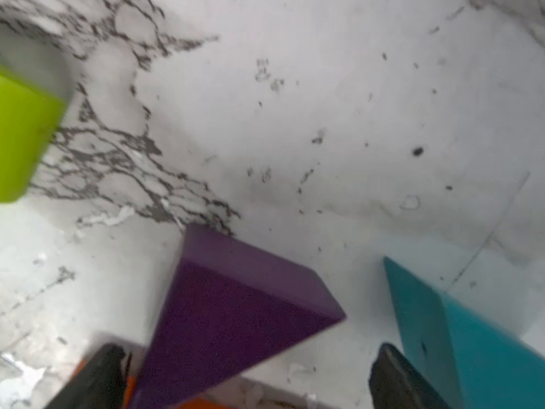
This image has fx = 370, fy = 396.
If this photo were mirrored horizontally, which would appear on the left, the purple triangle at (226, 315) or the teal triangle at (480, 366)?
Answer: The teal triangle
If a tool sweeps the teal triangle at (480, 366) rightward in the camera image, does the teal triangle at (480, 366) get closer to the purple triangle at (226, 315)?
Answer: No
